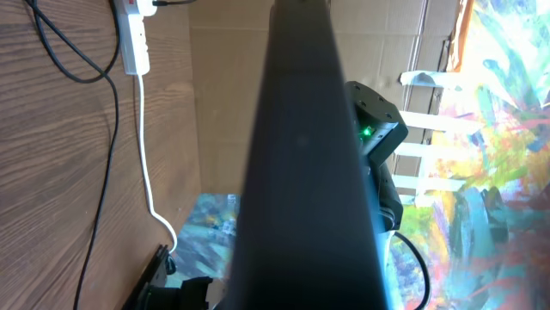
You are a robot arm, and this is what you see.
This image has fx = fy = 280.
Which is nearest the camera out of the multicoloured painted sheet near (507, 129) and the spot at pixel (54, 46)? The spot at pixel (54, 46).
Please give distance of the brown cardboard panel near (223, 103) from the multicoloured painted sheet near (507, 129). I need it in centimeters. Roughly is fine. 105 cm.
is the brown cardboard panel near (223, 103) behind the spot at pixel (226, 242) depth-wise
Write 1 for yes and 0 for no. 0
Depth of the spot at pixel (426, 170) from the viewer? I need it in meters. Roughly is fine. 1.09 m.
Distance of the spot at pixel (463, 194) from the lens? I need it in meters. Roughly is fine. 1.12 m.
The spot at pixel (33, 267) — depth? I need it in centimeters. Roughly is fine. 32 cm.
